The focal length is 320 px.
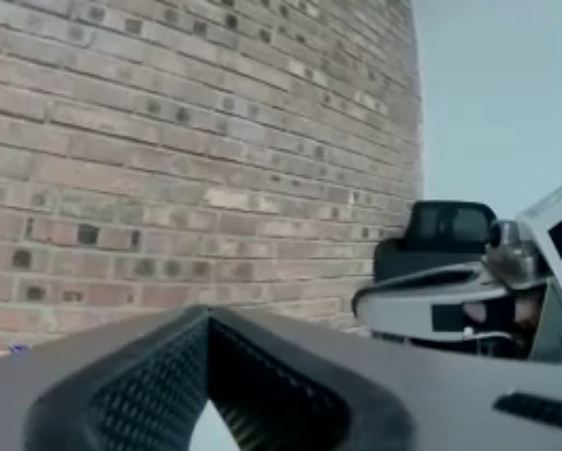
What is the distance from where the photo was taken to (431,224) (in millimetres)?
1211

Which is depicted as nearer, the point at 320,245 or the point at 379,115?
the point at 320,245

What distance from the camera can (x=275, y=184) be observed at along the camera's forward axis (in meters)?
0.873

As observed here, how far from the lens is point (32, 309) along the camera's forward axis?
50.4 centimetres

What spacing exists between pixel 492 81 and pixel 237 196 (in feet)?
4.096

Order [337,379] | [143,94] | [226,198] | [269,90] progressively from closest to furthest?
1. [337,379]
2. [143,94]
3. [226,198]
4. [269,90]

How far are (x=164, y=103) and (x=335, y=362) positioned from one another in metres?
0.688

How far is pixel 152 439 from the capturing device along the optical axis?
0.080m

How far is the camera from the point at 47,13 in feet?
1.442

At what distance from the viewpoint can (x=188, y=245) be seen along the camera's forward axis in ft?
2.349

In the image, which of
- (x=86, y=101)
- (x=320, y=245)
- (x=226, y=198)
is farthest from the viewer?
(x=320, y=245)

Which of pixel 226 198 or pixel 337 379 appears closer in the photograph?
pixel 337 379

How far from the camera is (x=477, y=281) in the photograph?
0.226 meters

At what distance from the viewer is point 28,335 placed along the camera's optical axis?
50.2 cm

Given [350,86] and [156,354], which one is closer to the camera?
[156,354]

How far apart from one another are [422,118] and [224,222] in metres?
1.169

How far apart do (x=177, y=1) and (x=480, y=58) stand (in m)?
1.333

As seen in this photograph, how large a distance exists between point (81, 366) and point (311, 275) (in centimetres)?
94.6

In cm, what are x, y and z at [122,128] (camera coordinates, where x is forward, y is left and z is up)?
(58.3, 32.5, 19.4)

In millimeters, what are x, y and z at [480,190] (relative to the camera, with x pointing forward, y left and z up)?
(1309, -842, 117)

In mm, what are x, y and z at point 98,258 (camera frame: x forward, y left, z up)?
(583, 358, -79)

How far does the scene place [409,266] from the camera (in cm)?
117.9

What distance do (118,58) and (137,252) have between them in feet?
1.394
